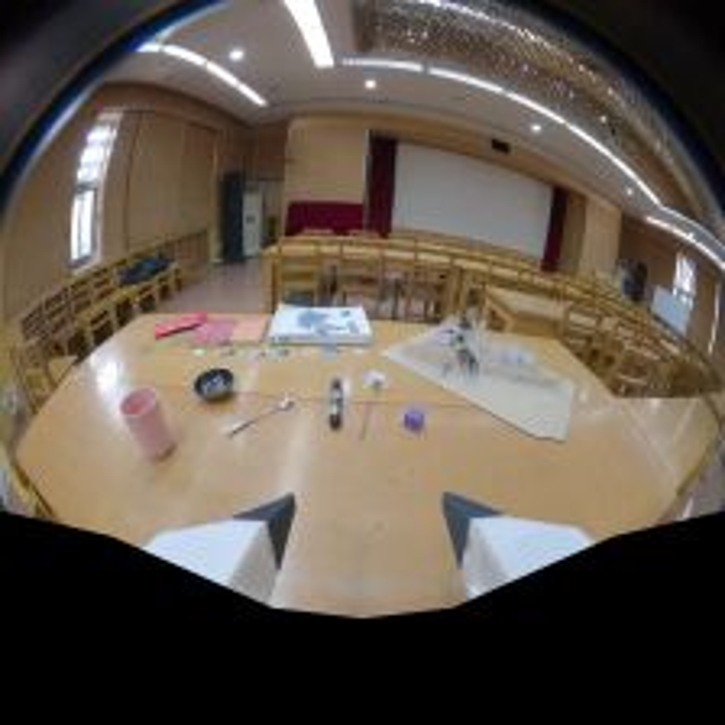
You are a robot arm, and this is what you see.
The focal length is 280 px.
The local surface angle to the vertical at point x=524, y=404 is 90°.
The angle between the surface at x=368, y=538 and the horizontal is 0°.
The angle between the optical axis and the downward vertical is 60°.
